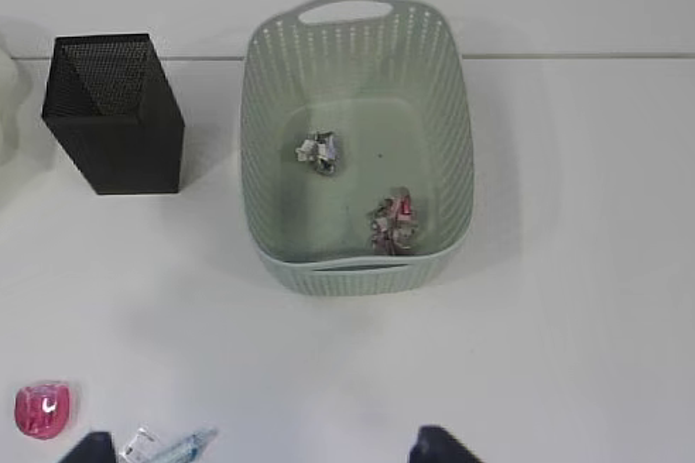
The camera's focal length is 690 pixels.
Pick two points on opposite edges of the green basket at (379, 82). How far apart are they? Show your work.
True size ~ 16.1 cm
Edges: (240, 143), (471, 143)
Apparent size = 471 - 240 = 231 px
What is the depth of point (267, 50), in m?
0.526
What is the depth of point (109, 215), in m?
0.580
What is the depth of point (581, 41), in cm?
57.6
